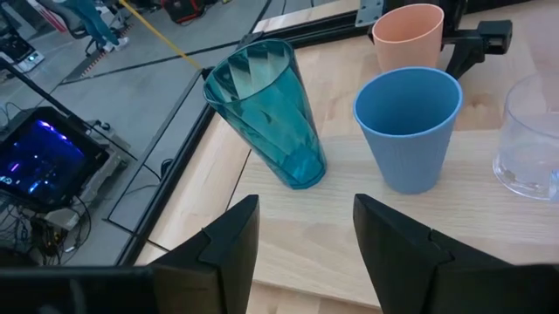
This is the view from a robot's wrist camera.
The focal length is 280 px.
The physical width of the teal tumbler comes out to 7.4 cm.
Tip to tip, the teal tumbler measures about 14.5 cm.
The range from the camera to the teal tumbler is 27.9 cm.
